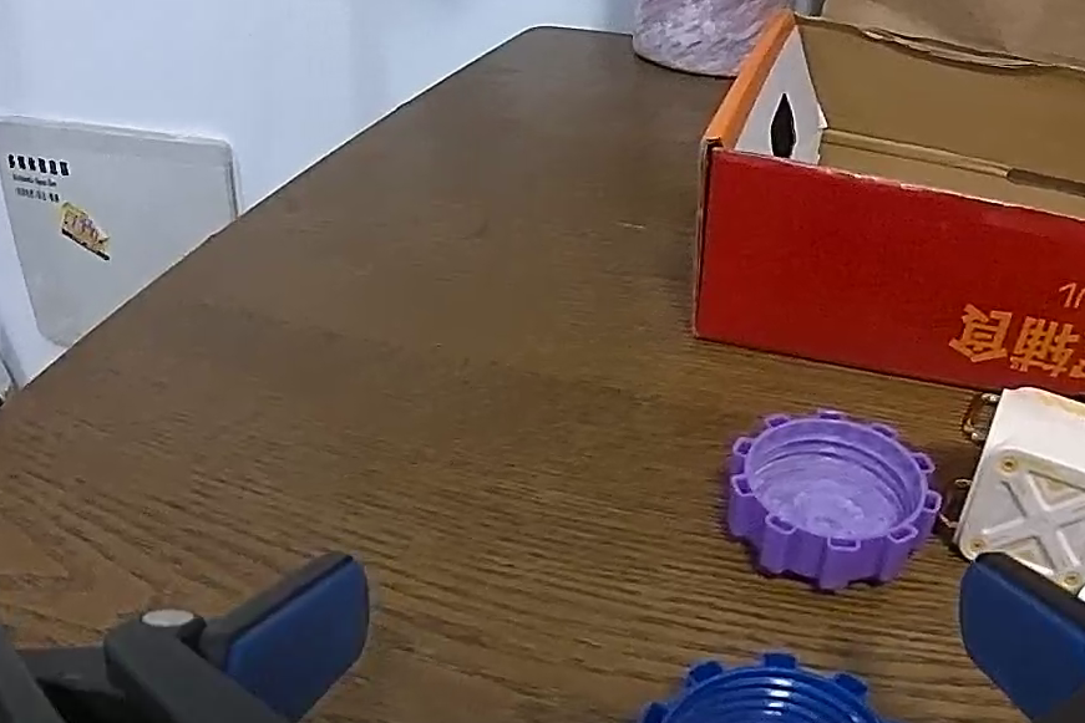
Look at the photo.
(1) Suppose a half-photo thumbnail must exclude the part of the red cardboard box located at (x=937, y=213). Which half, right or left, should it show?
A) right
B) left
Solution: B
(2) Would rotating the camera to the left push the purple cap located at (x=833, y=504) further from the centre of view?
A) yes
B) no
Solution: A
